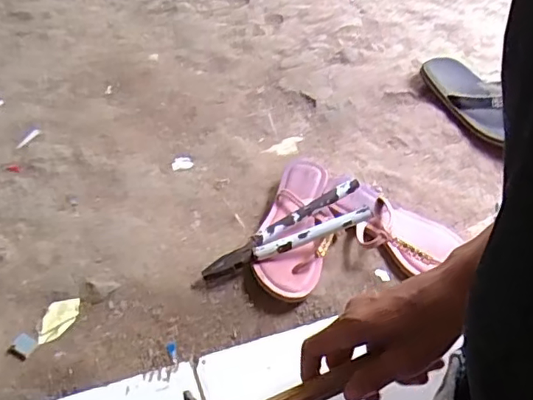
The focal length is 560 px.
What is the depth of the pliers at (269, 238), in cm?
69.2
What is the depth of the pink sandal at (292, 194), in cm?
73.4
